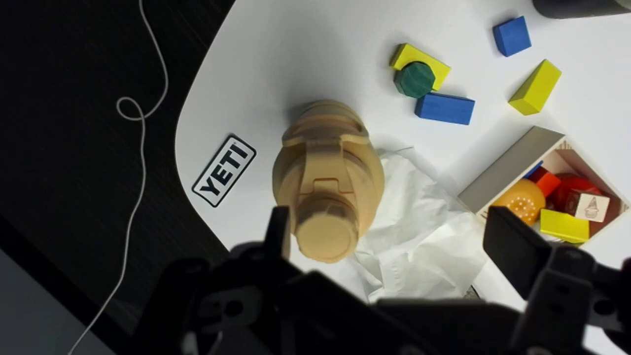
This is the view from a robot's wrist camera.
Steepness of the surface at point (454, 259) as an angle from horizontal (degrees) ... 29 degrees
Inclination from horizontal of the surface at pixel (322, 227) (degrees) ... 1 degree
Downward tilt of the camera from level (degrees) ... 71 degrees
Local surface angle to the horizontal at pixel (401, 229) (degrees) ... 30 degrees
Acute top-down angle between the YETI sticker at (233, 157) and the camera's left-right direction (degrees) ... 53 degrees
